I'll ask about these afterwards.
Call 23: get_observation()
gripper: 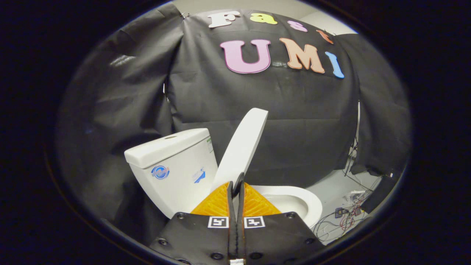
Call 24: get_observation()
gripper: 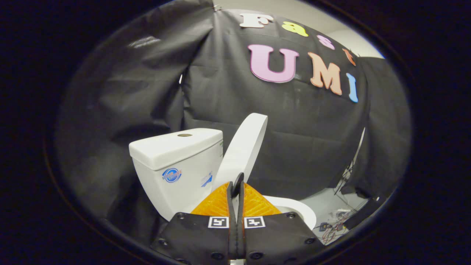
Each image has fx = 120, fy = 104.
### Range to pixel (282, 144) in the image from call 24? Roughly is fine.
The depth is 675 millimetres.

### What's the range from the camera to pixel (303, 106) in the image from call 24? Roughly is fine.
Depth: 619 millimetres.

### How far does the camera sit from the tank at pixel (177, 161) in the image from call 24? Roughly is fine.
Its depth is about 223 millimetres.

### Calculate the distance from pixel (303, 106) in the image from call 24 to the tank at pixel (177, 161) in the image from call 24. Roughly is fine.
Around 700 millimetres, point to point.

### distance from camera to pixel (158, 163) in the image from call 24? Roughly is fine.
181 millimetres or so.

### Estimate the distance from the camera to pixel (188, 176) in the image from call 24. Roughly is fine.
About 261 millimetres.

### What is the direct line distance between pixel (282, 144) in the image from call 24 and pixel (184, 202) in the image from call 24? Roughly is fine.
Approximately 602 millimetres.

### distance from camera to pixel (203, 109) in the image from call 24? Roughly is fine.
Depth: 626 millimetres.

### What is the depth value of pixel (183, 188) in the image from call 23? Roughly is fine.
I'd say 280 millimetres.

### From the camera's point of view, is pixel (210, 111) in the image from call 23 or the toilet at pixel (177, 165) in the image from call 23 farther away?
I think pixel (210, 111) in the image from call 23.

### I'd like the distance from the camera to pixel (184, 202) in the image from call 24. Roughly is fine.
Somewhere near 243 millimetres.

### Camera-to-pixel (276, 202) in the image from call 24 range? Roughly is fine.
Its depth is about 394 millimetres.

